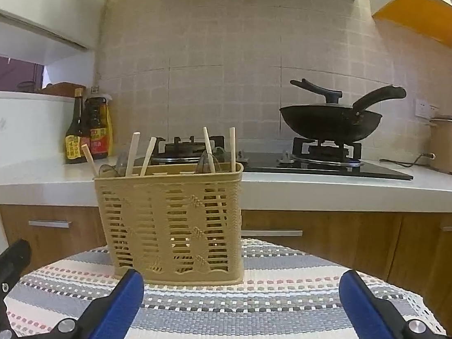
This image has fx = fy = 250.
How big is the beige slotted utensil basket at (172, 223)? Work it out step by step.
Physical span ≈ 16.2 cm
Edge pixels: (168, 164), (169, 284)
Span in pixels = √((169 − 168)² + (284 − 164)²) = 120 px
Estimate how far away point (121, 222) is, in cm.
28.8
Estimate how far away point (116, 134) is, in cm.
95.8
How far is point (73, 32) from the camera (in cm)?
63.5
